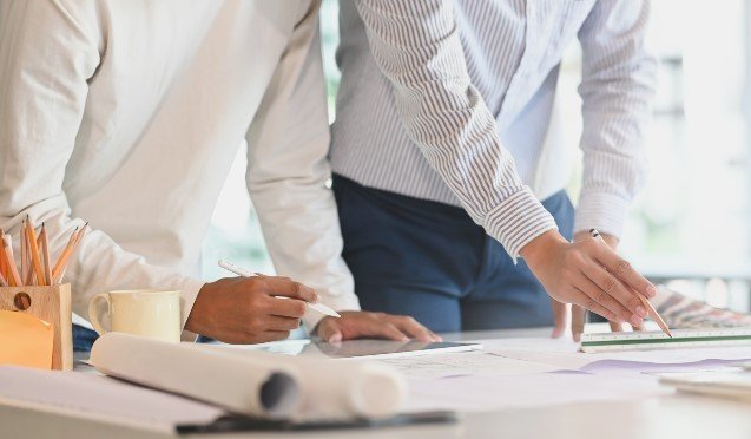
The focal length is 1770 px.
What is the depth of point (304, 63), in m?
2.62
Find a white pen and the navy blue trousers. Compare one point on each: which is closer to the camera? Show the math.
White pen: at (249, 274), depth ≈ 220.6 cm
Navy blue trousers: at (437, 261), depth ≈ 267.6 cm
Comparison: 220.6 < 267.6
Closer: white pen
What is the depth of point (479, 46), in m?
2.59
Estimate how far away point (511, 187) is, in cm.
236.4
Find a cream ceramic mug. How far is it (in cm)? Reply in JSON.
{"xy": [139, 313], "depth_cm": 205.1}
